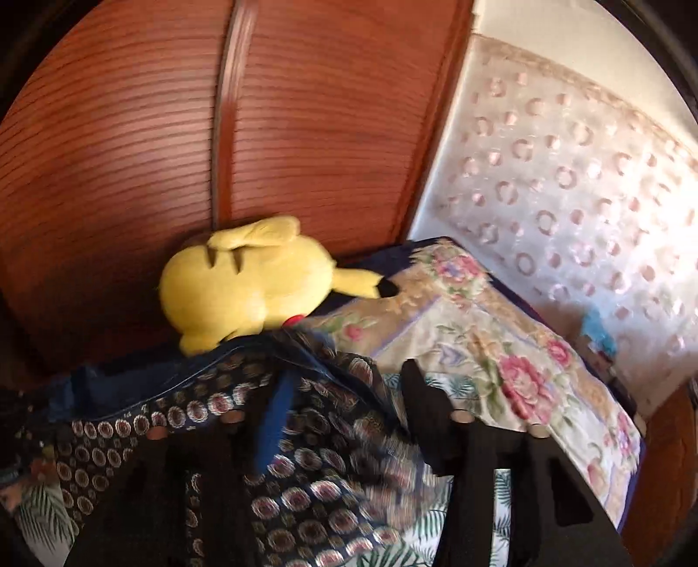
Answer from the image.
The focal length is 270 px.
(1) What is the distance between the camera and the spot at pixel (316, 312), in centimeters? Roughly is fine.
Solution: 66 cm
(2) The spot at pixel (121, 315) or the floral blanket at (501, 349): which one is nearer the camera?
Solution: The spot at pixel (121, 315)
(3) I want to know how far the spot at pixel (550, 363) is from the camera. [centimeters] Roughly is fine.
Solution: 71 cm
